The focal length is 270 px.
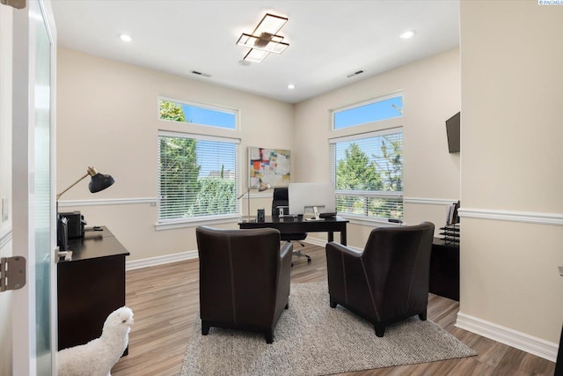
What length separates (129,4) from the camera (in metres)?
2.51

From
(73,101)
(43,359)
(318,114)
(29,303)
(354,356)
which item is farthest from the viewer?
(318,114)

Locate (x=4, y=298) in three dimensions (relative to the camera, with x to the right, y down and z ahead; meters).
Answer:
(-1.22, 0.48, 1.20)

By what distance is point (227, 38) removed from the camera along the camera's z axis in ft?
10.2

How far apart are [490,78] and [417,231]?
131 cm

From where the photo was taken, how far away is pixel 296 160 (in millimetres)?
5707

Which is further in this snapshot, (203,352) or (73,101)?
(73,101)

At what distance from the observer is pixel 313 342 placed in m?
2.05

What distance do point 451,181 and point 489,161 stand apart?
1.37 metres

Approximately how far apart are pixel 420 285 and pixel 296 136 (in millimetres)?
3998

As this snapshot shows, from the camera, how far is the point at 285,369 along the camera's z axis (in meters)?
1.76

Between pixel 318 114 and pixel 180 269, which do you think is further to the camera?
pixel 318 114

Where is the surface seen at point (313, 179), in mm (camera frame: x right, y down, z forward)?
(633, -173, 5363)

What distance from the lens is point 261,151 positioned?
516 cm

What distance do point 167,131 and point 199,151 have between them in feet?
1.86

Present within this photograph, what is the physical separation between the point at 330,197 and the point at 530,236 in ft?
6.63

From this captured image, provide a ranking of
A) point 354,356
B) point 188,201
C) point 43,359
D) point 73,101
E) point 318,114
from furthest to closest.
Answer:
1. point 318,114
2. point 188,201
3. point 73,101
4. point 354,356
5. point 43,359

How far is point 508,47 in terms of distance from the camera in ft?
6.61

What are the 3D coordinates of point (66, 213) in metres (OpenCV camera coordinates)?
(-1.93, 0.23, 2.44)

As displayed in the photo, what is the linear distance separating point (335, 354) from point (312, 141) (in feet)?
13.2

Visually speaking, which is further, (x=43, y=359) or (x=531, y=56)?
(x=531, y=56)

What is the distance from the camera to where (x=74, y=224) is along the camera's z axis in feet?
7.81

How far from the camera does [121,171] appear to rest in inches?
147
